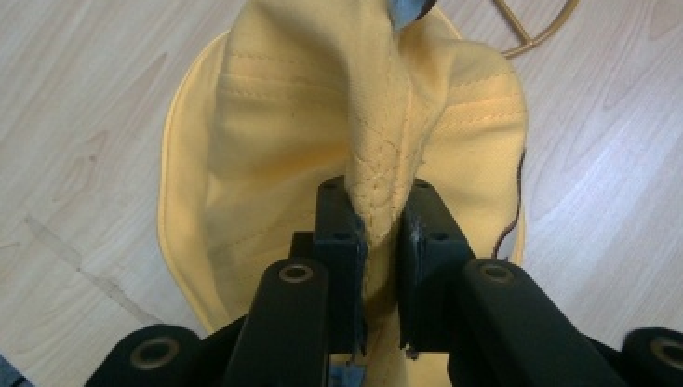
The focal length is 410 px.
Any idea how far the spot at x=49, y=356 is from the spot at x=226, y=170? Answer in metres. Number only.
0.234

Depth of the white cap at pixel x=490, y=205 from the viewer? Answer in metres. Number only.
not in this picture

What's the distance from my viewpoint to the spot at x=112, y=235? Answer in metres. Number only.
0.278

Would you say the yellow cap at pixel x=332, y=112 is behind the spot at x=58, y=229, depth-wise, from the camera's view? (yes/no)
no

